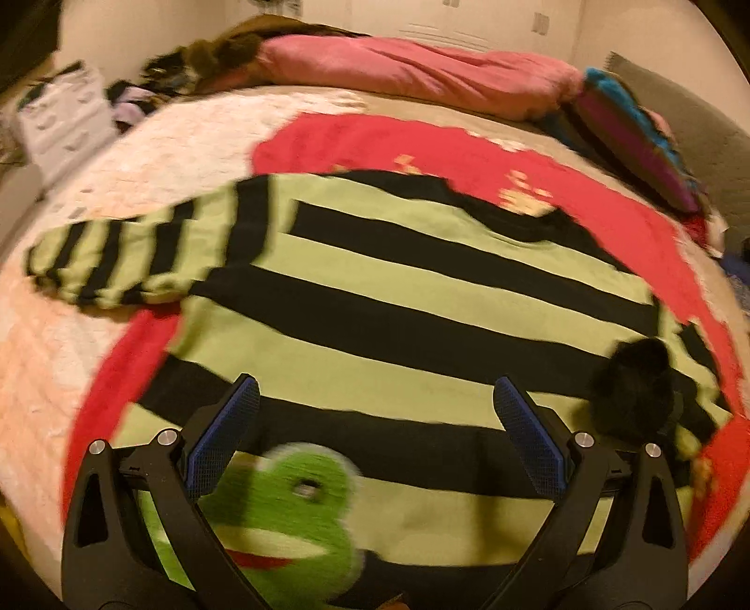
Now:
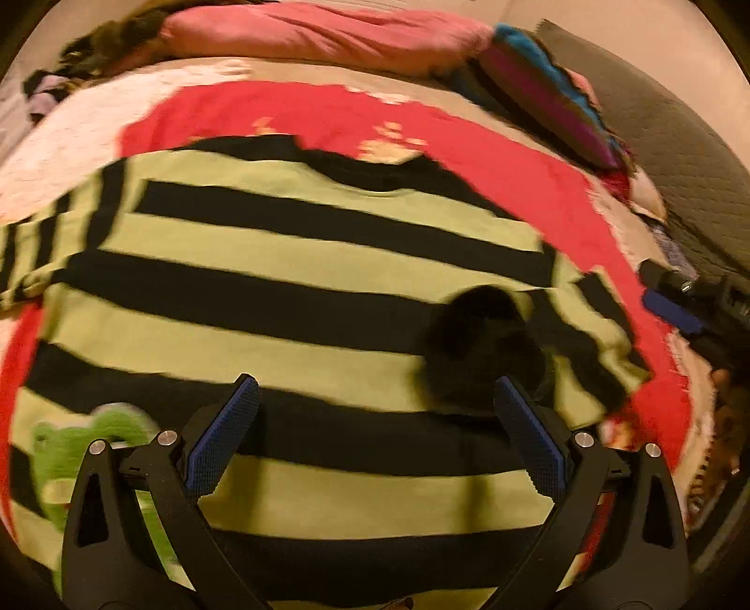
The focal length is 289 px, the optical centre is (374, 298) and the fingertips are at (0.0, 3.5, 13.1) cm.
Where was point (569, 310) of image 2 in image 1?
[675, 357]
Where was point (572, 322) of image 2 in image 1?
[678, 368]
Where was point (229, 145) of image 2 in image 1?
[381, 179]
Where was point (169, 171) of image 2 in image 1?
[322, 196]
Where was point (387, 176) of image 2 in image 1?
[533, 228]
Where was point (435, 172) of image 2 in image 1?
[571, 227]
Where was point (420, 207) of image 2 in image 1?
[563, 260]
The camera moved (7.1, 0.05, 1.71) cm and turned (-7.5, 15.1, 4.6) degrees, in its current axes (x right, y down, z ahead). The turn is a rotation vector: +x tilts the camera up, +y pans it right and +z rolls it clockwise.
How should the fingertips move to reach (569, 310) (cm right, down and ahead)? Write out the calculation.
Same point in image 1: (675, 357)
Lens distortion: too large to triangulate
Depth by eye ≈ 22.7 cm
Right of the camera ≈ 18.3 cm
Down from the camera ≈ 1.1 cm
Offset = (right, down, depth) − fingertips = (18.3, 1.1, 22.7) − (0.0, 3.5, 13.1) = (18.3, -2.4, 9.6) cm
Between the fingers? no
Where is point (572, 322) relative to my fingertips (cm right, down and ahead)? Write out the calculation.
Same point in image 1: (678, 368)
Lens distortion: too large to triangulate
Depth by eye ≈ 21.3 cm
Right of the camera ≈ 17.6 cm
Down from the camera ≈ 2.1 cm
Offset = (right, down, depth) − fingertips = (17.6, 2.1, 21.3) − (0.0, 3.5, 13.1) = (17.6, -1.4, 8.2) cm
Between the fingers? no
